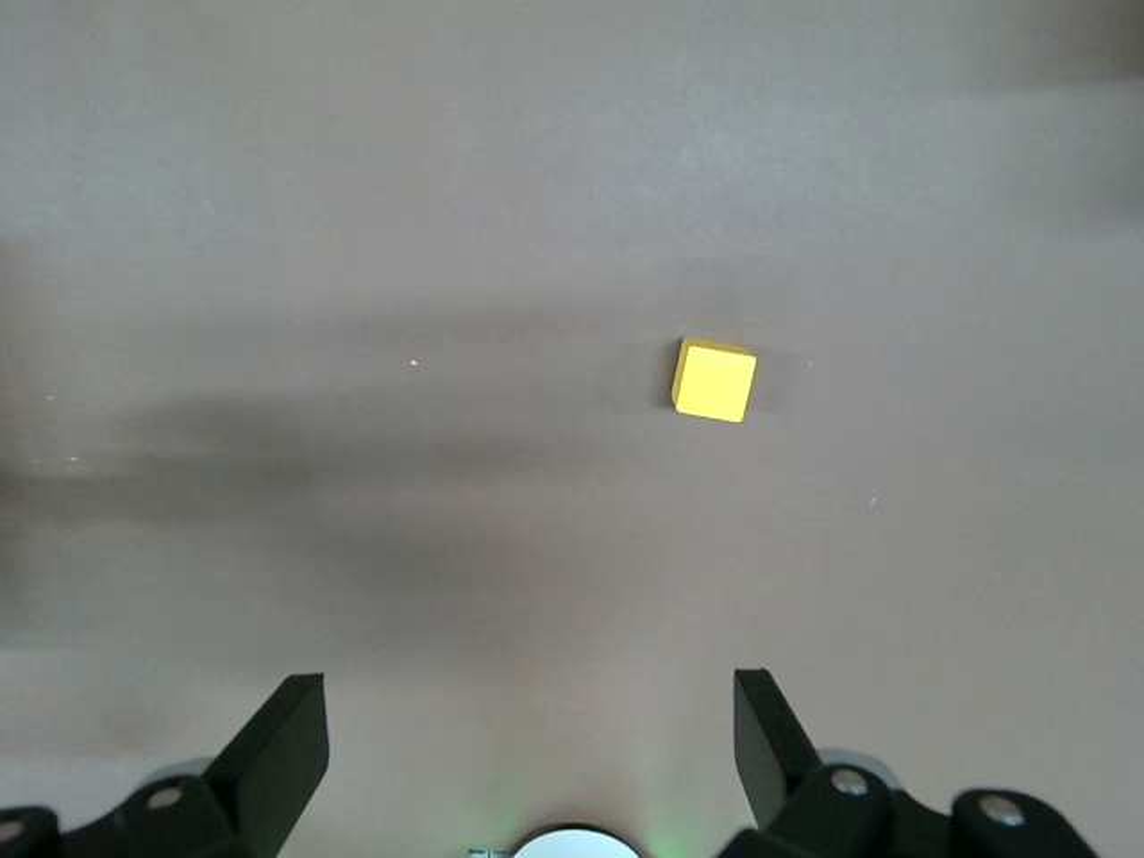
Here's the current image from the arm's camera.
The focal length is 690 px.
Input: the yellow block at pixel 717,370 how wide
Use a full sentence.
Output: The yellow block at pixel 717,370 measures 5.3 centimetres across.
Input: camera to the yellow block at pixel 717,370 distance pls
Use a full sentence.
Output: The yellow block at pixel 717,370 is at a depth of 49.7 centimetres.
